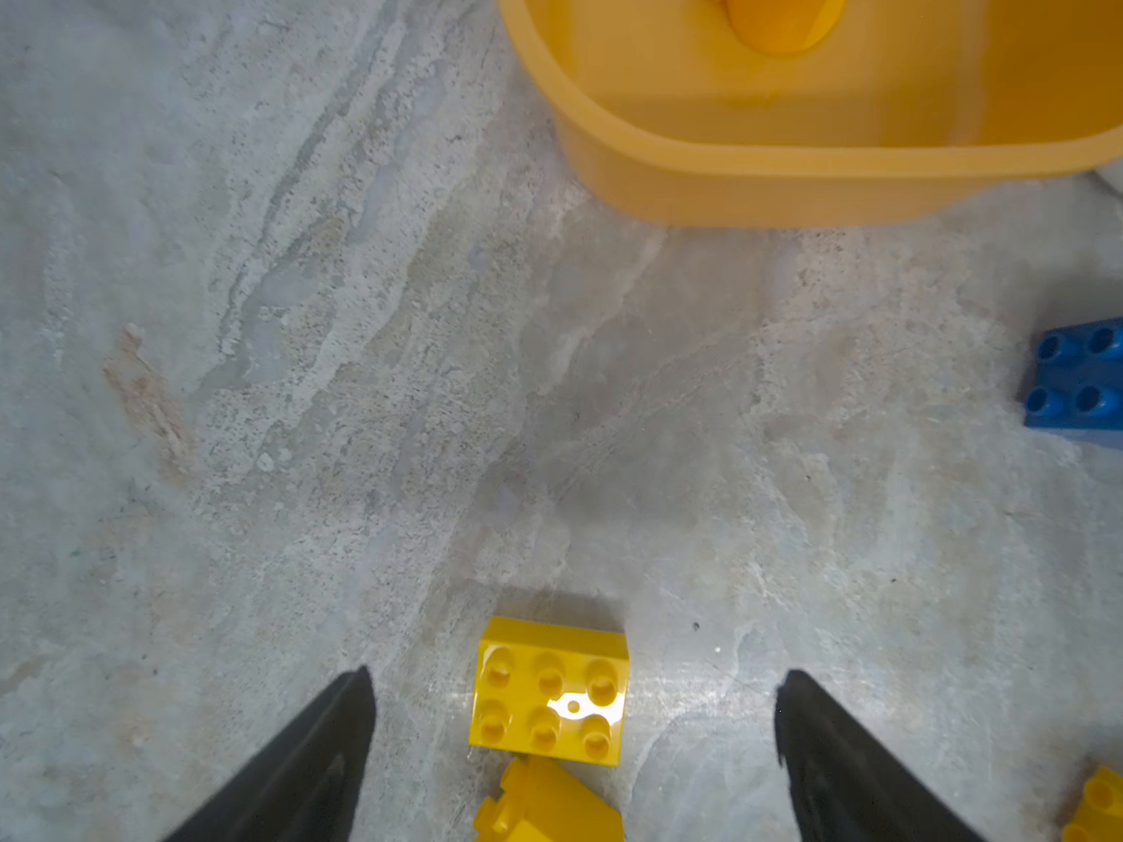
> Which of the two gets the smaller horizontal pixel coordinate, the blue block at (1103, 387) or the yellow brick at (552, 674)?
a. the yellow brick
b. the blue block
a.
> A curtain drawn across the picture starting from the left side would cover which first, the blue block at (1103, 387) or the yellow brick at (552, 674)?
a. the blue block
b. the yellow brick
b.
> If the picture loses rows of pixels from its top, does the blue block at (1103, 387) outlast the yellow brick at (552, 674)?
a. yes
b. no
b.
